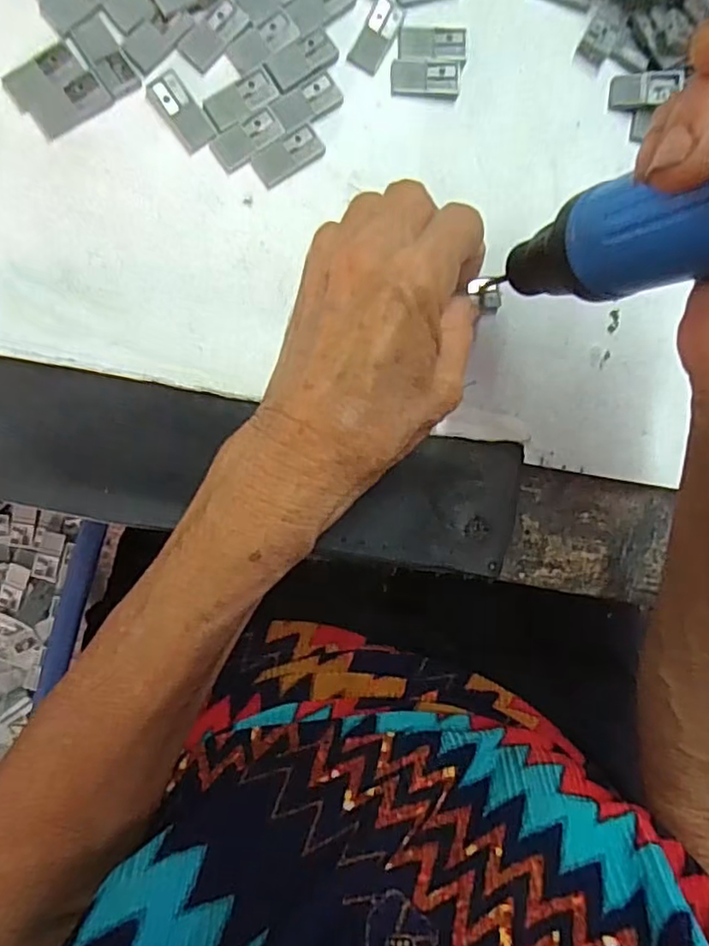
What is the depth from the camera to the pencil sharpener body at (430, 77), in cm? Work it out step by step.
Opposite edges: (390, 77), (460, 82)
Actual size across the view ~ 2.9 cm
Size in the image = sqrt((460 - 390)**2 + (82 - 77)**2) = 70 px
Focal length ~ 640 px
Depth = focal length * actual size / size in the image = 640 * 2.9 / 70 = 26.5 cm
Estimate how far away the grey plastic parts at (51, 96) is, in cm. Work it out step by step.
Opposite edges: (21, 112), (87, 68)
Actual size across the view ~ 2.9 cm
Size in the image = sqrt((87 - 21)**2 + (112 - 68)**2) = 79 px
Depth = focal length * actual size / size in the image = 640 * 2.9 / 79 = 23.5 cm
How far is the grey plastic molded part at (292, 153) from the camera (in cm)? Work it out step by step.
Opposite edges: (257, 175), (318, 137)
Actual size across the view ~ 2.8 cm
Size in the image = sqrt((318 - 257)**2 + (175 - 137)**2) = 72 px
Depth = focal length * actual size / size in the image = 640 * 2.8 / 72 = 24.9 cm
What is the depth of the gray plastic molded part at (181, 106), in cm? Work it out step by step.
Opposite edges: (155, 78), (206, 146)
Actual size across the view ~ 3.2 cm
Size in the image = sqrt((206 - 155)**2 + (146 - 78)**2) = 85 px
Depth = focal length * actual size / size in the image = 640 * 3.2 / 85 = 24.1 cm
